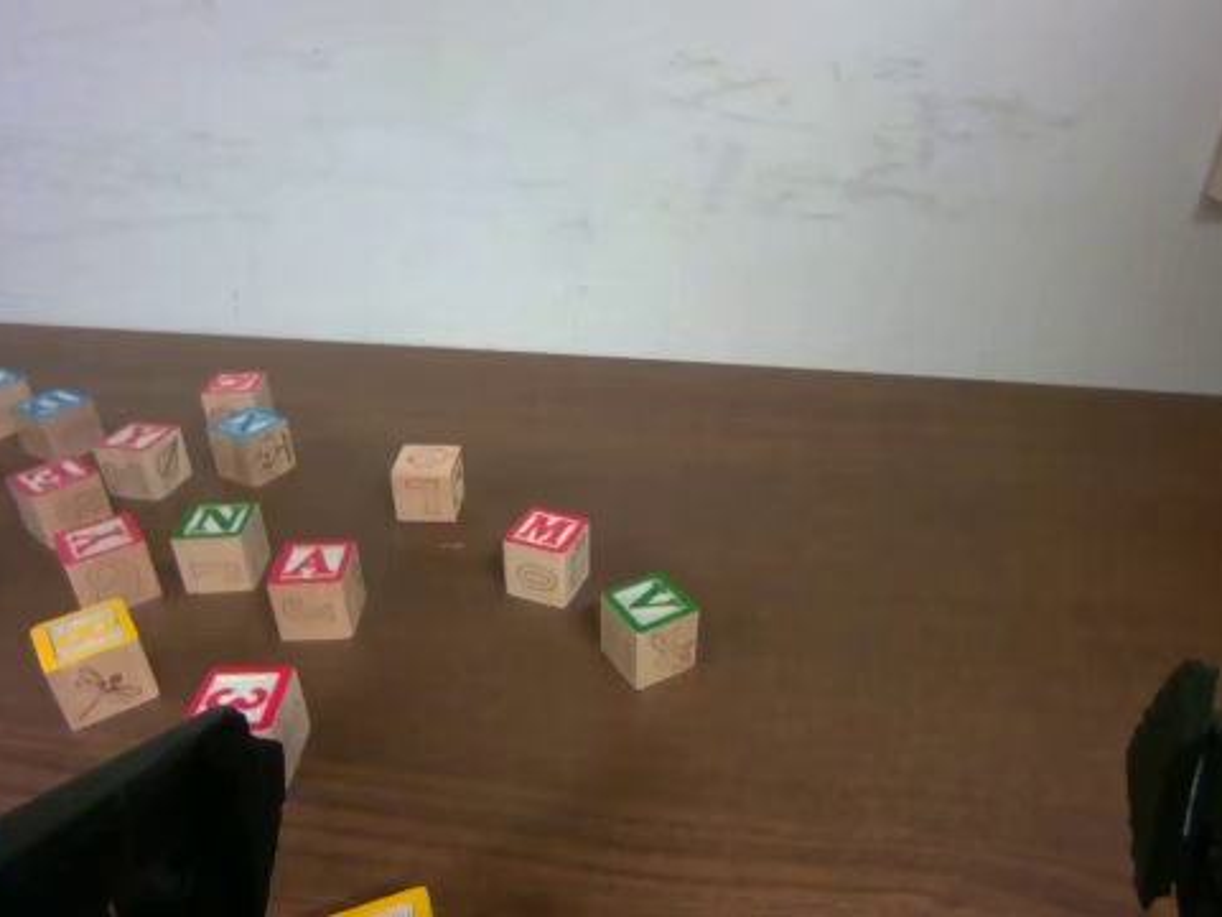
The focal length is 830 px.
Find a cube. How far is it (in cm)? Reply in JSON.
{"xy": [90, 650], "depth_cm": 29.9}
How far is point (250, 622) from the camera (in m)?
0.361
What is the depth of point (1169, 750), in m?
0.085
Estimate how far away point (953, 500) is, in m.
0.479
